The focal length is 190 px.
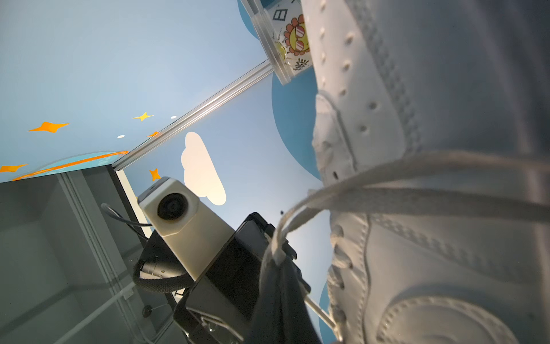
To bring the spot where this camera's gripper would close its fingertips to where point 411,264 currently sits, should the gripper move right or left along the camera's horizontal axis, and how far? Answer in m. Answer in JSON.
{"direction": "right", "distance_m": 0.044}

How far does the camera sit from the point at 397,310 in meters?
0.066

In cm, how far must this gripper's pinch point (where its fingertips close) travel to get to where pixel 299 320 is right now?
3.5

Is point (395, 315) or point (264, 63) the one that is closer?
point (395, 315)

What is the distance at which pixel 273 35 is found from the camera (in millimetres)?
211

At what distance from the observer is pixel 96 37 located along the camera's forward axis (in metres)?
0.318

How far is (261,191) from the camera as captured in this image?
764 millimetres

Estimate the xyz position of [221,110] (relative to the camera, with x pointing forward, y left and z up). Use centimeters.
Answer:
(76.6, 22.1, 17.3)

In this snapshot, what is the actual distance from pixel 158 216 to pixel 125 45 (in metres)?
0.370

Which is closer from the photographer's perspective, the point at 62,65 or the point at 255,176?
the point at 62,65

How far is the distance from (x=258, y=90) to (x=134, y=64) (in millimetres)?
397

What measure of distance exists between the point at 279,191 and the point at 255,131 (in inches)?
9.26

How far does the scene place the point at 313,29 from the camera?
0.233 ft

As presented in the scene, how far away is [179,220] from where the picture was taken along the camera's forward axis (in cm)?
15.4

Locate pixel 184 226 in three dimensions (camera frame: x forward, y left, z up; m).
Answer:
(0.154, 0.074, -0.052)

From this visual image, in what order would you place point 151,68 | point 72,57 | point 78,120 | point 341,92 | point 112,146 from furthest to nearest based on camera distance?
point 112,146, point 78,120, point 151,68, point 72,57, point 341,92

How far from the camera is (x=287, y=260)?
8.8cm

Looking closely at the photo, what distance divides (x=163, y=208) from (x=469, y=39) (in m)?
0.183

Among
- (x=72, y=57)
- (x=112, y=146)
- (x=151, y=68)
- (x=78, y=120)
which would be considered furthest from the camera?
(x=112, y=146)

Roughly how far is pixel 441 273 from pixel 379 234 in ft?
0.058

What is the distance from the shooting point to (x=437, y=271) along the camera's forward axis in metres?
0.058

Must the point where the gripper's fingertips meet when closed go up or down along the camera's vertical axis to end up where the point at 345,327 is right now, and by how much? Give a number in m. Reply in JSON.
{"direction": "down", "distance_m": 0.020}

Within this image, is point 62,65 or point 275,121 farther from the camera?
point 275,121

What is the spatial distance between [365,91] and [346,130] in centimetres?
1.2

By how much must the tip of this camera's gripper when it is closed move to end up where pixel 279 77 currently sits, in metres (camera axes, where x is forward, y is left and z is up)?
(0.144, -0.004, 0.142)

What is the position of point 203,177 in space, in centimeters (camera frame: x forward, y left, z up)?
(81.5, 31.1, -7.8)

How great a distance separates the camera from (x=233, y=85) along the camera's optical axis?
2.353ft
